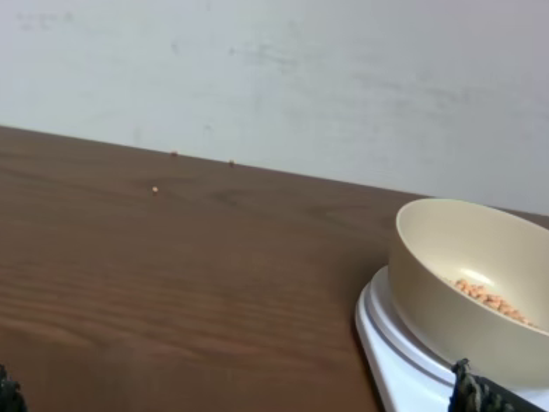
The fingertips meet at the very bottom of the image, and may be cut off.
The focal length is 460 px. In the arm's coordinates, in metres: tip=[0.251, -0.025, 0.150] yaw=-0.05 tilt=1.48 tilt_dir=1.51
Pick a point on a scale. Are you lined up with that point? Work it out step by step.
Scale: at (412, 374)
Going straight down, the gripper lands: below the picture
Offset right in the picture ≈ 0.147 m
Offset up in the picture ≈ 0.157 m
Picture right, in the arm's axes = (cos(yaw), sin(yaw)) = (cos(-0.05), sin(-0.05)) = (0.999, -0.050)
Picture up, in the arm's axes = (-sin(yaw), cos(yaw)) = (0.050, 0.999)
Move = offset right × picture right + offset up × picture up = 0.147 × (0.999, -0.050) + 0.157 × (0.050, 0.999) = (0.155, 0.149) m
Target = tip + move = (0.251, -0.025) + (0.155, 0.149) = (0.406, 0.124) m
Length of the move = √(0.155² + 0.149²) = 0.215 m
Lined up (within 0.02 m)? 0.215 ≥ 0.02, so no
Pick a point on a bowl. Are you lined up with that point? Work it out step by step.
Bowl: at (462, 240)
Going straight down, the gripper lands: below the picture
Offset right in the picture ≈ 0.209 m
Offset up in the picture ≈ 0.269 m
Picture right, in the arm's axes = (cos(yaw), sin(yaw)) = (cos(-0.05), sin(-0.05)) = (0.999, -0.050)
Picture up, in the arm's axes = (-sin(yaw), cos(yaw)) = (0.050, 0.999)
Move = offset right × picture right + offset up × picture up = 0.209 × (0.999, -0.050) + 0.269 × (0.050, 0.999) = (0.222, 0.258) m
Target = tip + move = (0.251, -0.025) + (0.222, 0.258) = (0.473, 0.233) m
Length of the move = √(0.222² + 0.258²) = 0.340 m
Lined up (within 0.02 m)? 0.340 ≥ 0.02, so no
